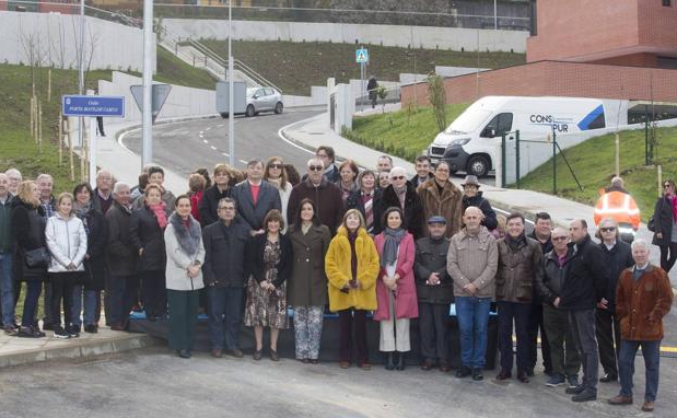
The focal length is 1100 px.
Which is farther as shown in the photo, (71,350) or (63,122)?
(63,122)

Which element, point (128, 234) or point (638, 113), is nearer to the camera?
point (128, 234)

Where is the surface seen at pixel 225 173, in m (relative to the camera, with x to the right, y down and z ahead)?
(-1.39, -0.44, 13.53)

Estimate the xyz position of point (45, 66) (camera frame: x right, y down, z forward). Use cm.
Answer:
(-1270, -618, 4760)

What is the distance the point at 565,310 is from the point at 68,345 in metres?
5.57

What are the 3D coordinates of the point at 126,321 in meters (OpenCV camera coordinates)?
(-2.55, 1.35, 13.23)

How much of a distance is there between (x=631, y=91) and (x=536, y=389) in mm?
29640

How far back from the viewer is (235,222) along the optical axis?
13.0m

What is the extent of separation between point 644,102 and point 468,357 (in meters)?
28.1

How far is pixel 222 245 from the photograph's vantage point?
12.9 meters

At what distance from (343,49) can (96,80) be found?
32557 millimetres

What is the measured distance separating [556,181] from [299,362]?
19.4m

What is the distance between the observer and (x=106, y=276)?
1319 cm

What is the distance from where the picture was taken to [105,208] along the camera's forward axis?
13595mm

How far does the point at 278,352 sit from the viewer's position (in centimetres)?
1330

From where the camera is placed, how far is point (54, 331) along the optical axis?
41.6ft

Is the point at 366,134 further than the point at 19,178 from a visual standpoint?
Yes

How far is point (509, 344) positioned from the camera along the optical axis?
12.7m

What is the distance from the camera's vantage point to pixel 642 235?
2220 cm

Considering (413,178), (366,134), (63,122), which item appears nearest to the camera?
(413,178)

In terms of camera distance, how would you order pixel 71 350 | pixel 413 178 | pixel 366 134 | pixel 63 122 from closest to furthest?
1. pixel 71 350
2. pixel 413 178
3. pixel 63 122
4. pixel 366 134

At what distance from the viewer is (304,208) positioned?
12.9 m

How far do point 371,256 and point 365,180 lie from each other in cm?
138
